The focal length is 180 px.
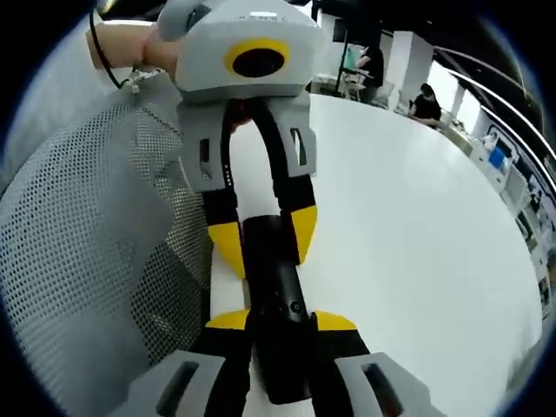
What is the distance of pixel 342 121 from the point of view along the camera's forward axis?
39.0 cm

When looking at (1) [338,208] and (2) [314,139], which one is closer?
(2) [314,139]

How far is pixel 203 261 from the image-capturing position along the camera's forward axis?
15.3 cm

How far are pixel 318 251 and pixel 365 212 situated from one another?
0.264 feet

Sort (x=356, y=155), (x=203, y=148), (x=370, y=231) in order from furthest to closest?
(x=356, y=155)
(x=370, y=231)
(x=203, y=148)

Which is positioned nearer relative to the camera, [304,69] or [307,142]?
[304,69]

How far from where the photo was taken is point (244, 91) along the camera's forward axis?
0.087 m

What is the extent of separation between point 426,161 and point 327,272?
0.406 m

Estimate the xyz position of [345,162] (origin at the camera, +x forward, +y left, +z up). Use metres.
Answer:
(0.257, -0.100, 0.091)

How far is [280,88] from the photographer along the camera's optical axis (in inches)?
3.49

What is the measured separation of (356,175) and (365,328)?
196 mm

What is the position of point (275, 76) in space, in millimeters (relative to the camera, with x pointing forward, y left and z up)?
(75, 2, 77)

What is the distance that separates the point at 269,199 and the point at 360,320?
14.6 centimetres

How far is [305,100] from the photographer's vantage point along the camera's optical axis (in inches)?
4.12

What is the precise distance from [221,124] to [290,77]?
4.8cm

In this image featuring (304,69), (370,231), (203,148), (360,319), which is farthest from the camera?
(370,231)

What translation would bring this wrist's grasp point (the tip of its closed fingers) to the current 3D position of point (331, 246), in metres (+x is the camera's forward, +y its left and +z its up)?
(0.033, -0.036, 0.033)

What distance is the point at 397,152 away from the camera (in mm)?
315

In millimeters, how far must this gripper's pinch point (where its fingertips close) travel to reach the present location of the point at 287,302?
27

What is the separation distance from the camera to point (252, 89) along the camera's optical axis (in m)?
0.085

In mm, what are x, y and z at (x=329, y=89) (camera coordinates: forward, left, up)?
(1601, -558, 1485)

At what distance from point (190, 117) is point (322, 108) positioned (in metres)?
0.490

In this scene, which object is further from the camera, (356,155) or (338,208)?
(356,155)

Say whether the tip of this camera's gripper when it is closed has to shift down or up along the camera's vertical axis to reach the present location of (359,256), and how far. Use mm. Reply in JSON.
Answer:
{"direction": "up", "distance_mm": 23}

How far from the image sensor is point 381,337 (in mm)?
108

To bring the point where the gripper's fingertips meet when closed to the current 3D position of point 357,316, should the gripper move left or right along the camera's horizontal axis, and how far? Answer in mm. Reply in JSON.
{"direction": "right", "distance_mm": 49}

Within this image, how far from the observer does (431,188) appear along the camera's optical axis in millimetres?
244
